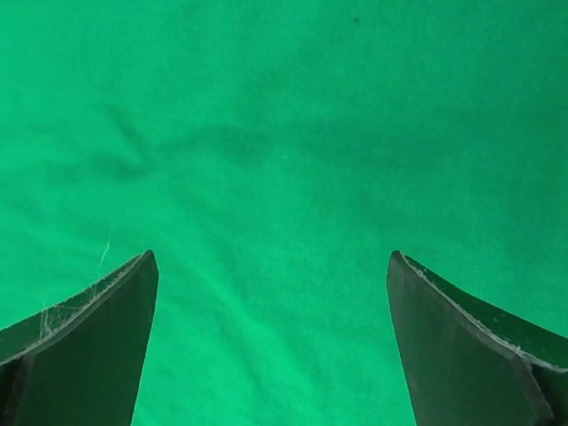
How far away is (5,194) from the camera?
0.291 metres

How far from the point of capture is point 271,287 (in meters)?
0.231

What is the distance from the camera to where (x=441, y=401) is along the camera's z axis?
104 mm

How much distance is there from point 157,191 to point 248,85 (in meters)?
0.073

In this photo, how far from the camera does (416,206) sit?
0.194 meters

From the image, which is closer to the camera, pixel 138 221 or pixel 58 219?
pixel 138 221

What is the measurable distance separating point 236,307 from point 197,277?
25 millimetres

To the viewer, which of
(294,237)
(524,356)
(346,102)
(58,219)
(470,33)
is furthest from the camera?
(58,219)

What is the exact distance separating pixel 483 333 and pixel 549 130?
112mm

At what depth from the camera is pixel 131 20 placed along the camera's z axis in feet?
0.746

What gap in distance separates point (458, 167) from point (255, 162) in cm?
8.6

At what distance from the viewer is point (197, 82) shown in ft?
0.723

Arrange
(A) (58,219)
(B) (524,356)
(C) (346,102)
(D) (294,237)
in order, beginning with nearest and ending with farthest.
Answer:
(B) (524,356), (C) (346,102), (D) (294,237), (A) (58,219)

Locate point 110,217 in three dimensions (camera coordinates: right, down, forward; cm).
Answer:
(-9.2, 0.2, 26.1)

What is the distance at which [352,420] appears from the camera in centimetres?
23.1

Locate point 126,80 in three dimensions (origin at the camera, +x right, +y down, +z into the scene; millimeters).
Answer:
(-77, -65, 236)

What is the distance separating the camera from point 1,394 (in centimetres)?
6.7

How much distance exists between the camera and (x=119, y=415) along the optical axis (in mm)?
115

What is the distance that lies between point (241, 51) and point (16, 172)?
163 mm

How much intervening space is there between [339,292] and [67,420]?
14.5cm

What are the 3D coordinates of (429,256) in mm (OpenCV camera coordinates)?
(58, 17, 197)

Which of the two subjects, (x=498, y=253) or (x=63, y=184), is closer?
(x=498, y=253)

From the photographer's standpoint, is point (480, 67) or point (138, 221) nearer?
point (480, 67)
